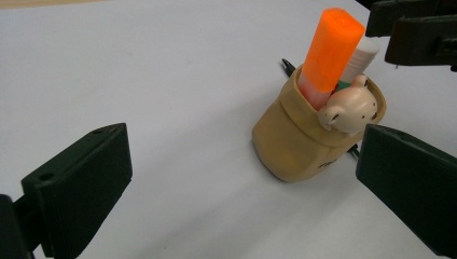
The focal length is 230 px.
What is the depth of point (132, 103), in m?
0.219
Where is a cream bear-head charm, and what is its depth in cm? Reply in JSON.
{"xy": [348, 112], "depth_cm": 12.7}
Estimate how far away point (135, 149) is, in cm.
19.3
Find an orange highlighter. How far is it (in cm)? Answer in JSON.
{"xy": [338, 33], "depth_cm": 11.4}
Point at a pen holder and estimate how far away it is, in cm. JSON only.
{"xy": [299, 148], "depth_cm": 16.8}
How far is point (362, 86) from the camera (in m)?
0.131
